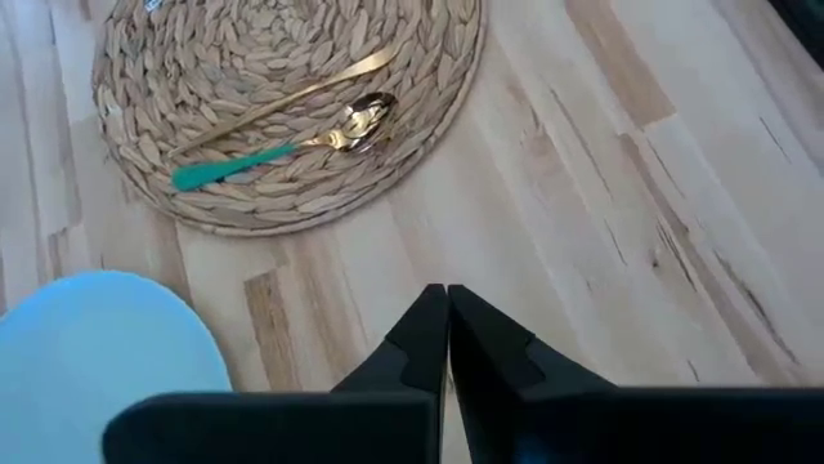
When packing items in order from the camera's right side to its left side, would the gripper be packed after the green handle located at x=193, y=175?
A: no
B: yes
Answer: A: no
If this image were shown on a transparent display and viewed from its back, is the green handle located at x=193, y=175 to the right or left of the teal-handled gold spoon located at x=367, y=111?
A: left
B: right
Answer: B: right
